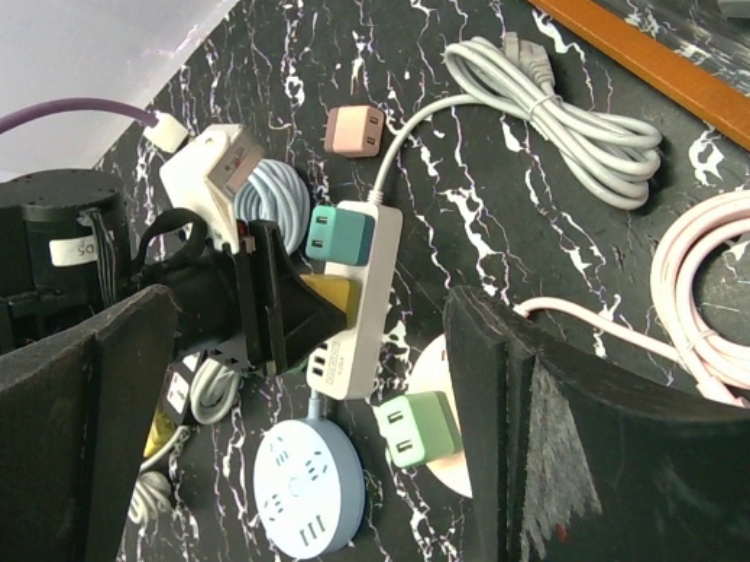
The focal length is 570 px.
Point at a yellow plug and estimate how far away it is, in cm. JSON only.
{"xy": [342, 300], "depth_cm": 42.3}
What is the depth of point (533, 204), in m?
0.389
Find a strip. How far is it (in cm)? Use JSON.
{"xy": [375, 293], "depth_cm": 45.5}
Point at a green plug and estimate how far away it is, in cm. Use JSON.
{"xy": [419, 430], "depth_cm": 34.2}
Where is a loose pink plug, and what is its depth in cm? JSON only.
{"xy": [354, 129], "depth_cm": 48.5}
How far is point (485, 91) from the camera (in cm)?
40.7
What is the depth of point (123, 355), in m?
0.111
